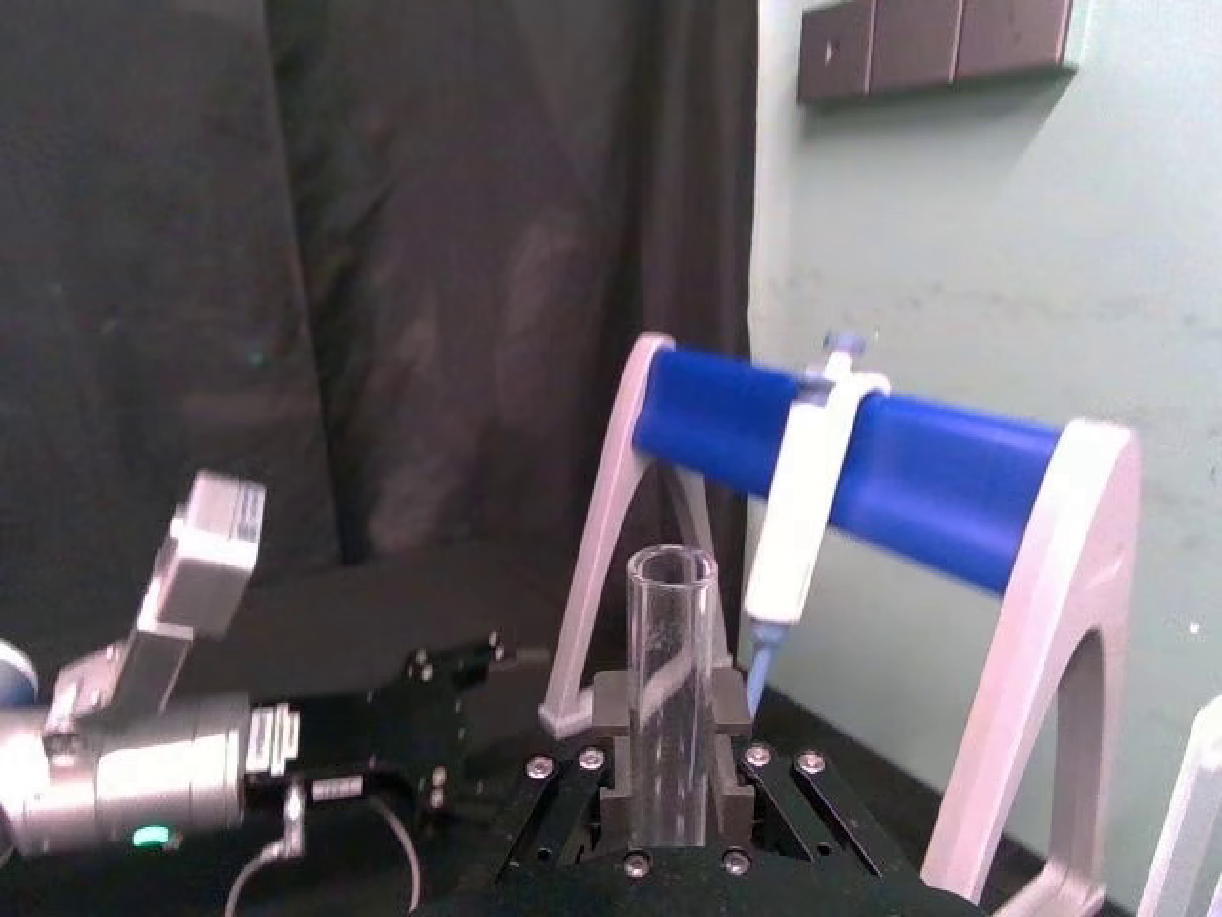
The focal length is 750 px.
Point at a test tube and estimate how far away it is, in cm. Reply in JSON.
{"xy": [669, 807], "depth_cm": 14.4}
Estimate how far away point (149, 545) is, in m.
0.668
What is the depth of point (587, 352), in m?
0.844
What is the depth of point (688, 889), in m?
0.096
